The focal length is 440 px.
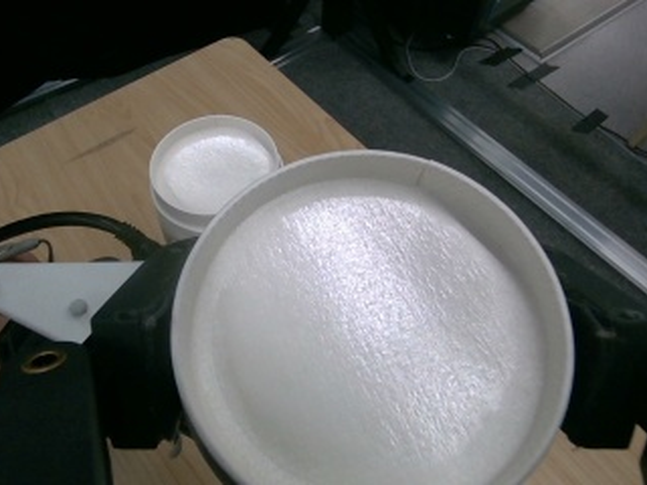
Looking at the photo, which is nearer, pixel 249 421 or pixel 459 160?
pixel 249 421

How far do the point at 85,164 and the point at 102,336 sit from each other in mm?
510

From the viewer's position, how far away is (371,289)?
83 millimetres

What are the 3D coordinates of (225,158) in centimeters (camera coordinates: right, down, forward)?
(-4.4, -3.8, 19.7)

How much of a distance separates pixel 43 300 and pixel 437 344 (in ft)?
0.400

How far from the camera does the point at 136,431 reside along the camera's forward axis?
0.241ft

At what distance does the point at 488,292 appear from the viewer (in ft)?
0.273

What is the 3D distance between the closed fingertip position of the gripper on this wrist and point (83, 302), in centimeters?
8.8

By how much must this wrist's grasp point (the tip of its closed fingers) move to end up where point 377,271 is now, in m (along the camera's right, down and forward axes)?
(0.003, -0.001, -0.028)

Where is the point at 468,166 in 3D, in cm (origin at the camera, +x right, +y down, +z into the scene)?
(44.4, -23.3, 135.7)

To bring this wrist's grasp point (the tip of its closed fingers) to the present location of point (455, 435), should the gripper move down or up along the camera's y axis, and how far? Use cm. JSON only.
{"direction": "down", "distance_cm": 2.5}

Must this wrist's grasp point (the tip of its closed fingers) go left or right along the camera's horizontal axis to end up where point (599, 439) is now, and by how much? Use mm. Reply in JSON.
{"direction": "right", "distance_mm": 41}

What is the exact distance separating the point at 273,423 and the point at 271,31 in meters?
1.596

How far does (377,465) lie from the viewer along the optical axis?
0.227 feet

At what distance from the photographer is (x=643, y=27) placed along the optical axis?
5.634ft

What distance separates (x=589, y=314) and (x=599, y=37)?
205.5 cm

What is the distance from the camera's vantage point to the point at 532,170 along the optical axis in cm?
135.4

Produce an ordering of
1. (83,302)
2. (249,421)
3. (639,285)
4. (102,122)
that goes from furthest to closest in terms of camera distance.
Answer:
(639,285) → (102,122) → (83,302) → (249,421)

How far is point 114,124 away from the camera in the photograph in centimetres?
53.7

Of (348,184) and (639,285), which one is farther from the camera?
(639,285)

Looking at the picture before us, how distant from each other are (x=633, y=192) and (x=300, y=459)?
158.9cm

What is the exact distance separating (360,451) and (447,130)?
1.461m

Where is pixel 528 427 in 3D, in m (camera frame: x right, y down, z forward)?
(0.033, 0.030, 0.072)

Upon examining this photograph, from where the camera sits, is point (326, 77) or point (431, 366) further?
point (326, 77)

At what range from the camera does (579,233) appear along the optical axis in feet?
4.111

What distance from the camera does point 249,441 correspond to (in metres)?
0.070

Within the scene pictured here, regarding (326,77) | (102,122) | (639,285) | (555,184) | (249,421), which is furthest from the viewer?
(326,77)
